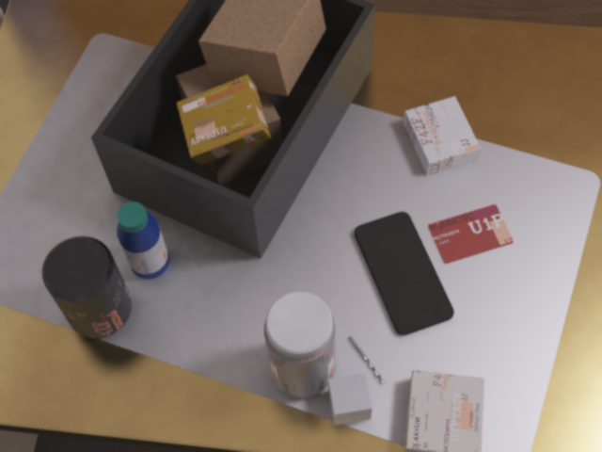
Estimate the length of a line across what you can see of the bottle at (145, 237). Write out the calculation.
True size ~ 4.4 cm
Edge pixels: (122, 248), (160, 232)
Size in pixels = sqrt((160 - 122)**2 + (248 - 232)**2) = 41 px
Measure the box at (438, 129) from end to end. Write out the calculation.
True size ~ 8.2 cm
Edge pixels: (428, 105), (455, 165)
Size in pixels = sqrt((455 - 428)**2 + (165 - 105)**2) = 66 px
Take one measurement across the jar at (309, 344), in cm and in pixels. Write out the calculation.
True size ~ 6.7 cm
Edge pixels: (265, 344), (335, 344)
Size in pixels = 335 - 265 = 70 px
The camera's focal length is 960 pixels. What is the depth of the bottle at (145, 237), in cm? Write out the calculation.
Distance = focal length * true size / size in pixels = 960 * 4.4 / 41 = 103.0 cm
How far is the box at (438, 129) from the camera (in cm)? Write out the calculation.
Distance = focal length * true size / size in pixels = 960 * 8.2 / 66 = 119.3 cm
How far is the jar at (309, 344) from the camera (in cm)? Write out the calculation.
Distance = focal length * true size / size in pixels = 960 * 6.7 / 70 = 91.9 cm
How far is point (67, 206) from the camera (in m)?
1.143
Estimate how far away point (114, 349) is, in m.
1.058
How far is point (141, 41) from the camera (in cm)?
125.7
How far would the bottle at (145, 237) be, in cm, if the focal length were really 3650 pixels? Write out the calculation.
Distance = focal length * true size / size in pixels = 3650 * 4.4 / 41 = 391.7 cm
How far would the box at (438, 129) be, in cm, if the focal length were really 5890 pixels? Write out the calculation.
Distance = focal length * true size / size in pixels = 5890 * 8.2 / 66 = 731.8 cm
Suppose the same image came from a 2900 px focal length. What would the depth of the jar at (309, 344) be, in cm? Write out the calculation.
Distance = focal length * true size / size in pixels = 2900 * 6.7 / 70 = 277.6 cm
